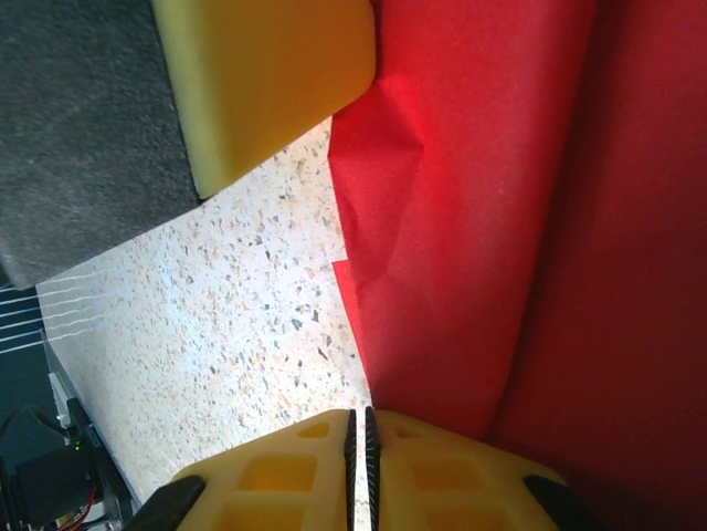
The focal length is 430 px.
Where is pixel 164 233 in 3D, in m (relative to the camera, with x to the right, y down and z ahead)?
(-0.080, -0.015, 0.181)

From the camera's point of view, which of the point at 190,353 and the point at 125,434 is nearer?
the point at 190,353

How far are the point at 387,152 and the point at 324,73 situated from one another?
0.018 metres

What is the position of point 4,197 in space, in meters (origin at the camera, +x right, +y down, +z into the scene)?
(-0.045, -0.009, 0.055)

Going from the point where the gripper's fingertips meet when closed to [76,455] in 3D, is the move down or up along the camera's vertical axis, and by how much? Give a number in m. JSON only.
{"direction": "down", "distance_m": 0.148}

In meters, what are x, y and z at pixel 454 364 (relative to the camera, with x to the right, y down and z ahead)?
(0.017, 0.017, 0.076)

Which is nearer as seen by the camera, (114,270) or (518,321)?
(518,321)

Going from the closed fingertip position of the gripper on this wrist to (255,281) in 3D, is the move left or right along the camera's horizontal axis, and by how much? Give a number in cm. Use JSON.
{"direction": "left", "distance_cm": 3.2}

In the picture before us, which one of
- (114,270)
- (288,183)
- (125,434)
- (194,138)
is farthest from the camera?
(125,434)

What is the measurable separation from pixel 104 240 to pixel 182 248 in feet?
0.363

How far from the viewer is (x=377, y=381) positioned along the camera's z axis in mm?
90

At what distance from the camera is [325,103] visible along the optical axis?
0.227 feet

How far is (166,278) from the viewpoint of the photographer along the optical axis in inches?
7.53

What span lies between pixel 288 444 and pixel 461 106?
0.201 ft

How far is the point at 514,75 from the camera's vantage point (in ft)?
0.191

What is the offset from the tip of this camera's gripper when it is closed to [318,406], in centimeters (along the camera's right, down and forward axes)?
(-1.1, 0.3, 2.7)

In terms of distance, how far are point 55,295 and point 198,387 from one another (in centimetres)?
38.9

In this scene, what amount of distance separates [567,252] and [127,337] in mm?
269

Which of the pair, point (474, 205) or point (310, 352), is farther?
point (310, 352)

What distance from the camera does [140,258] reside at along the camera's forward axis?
213mm

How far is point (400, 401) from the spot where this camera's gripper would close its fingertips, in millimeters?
13

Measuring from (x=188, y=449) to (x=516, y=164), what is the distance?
0.220 metres

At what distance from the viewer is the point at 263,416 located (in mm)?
146

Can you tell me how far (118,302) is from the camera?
263 mm

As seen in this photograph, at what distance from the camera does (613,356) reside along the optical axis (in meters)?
0.060

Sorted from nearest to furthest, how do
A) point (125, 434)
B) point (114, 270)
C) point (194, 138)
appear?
point (194, 138) → point (114, 270) → point (125, 434)

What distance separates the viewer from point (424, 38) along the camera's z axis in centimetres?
6.7
